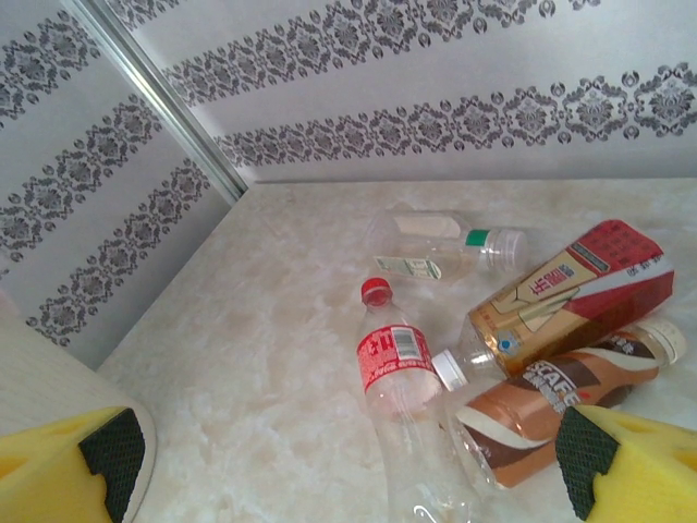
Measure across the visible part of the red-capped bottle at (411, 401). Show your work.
Actual span ≈ 5.7 cm
Opposite edges: (368, 410), (441, 396)
Apparent span = √((441 − 368)² + (410 − 396)²) = 74 px
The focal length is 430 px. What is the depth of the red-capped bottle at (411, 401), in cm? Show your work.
Distance from the camera = focal length × actual span / apparent span = 430 × 5.7 / 74 = 33.1 cm
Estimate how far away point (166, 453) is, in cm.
46.6
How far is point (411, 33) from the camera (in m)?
0.441
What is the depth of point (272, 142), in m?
0.699
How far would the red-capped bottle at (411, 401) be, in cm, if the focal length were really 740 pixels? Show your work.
Distance from the camera = focal length × actual span / apparent span = 740 × 5.7 / 74 = 57.0 cm
